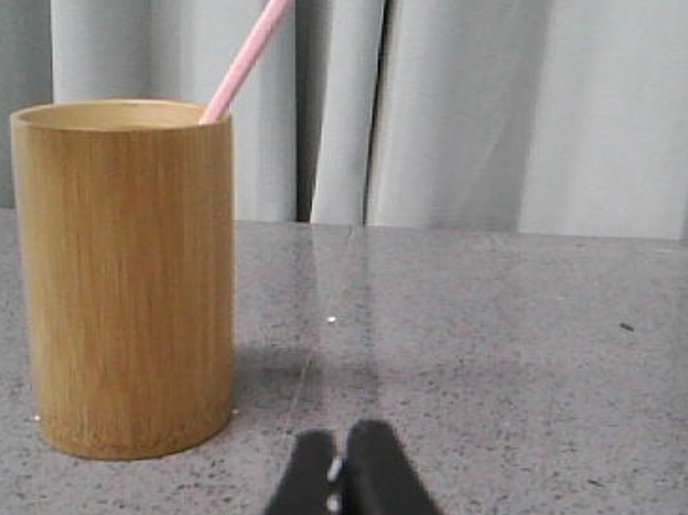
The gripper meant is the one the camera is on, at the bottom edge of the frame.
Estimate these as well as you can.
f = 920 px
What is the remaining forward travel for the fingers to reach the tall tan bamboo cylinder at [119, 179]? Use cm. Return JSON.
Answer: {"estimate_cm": 21.2}
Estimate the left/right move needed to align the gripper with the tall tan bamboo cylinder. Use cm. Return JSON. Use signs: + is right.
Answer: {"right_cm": -8.2}
